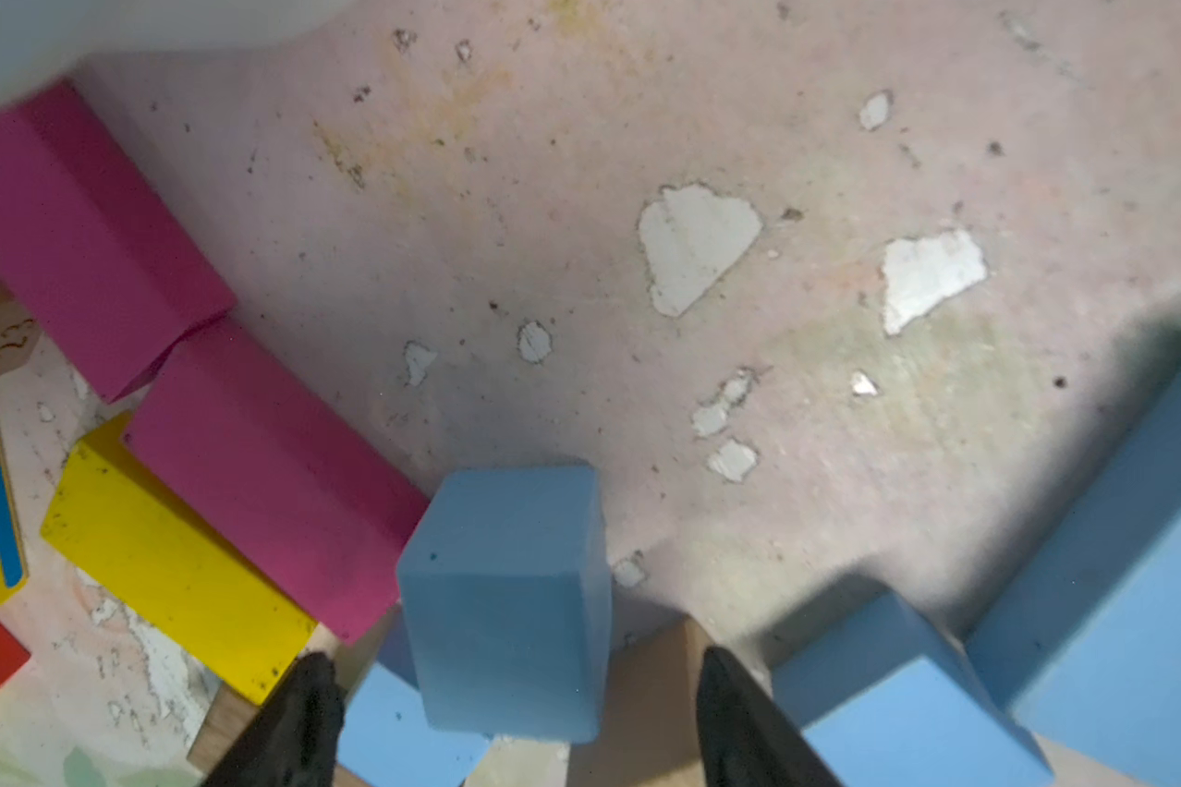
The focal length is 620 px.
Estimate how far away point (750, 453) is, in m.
0.11
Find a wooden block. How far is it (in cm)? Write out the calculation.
Pixel: (31, 176)
Endpoints: (0, 277), (137, 169)
Size in the image = √((137 − 0)² + (277 − 169)²) = 174 px
Physical size ≈ 3.2 cm
Depth = focal length × physical size / size in the image = 620 × 3.2 / 174 = 11.4 cm
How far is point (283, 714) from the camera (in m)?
0.08
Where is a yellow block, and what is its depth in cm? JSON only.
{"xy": [118, 526], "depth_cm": 12.6}
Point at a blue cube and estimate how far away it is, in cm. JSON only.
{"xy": [506, 592], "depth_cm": 9.5}
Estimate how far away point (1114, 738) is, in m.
0.09
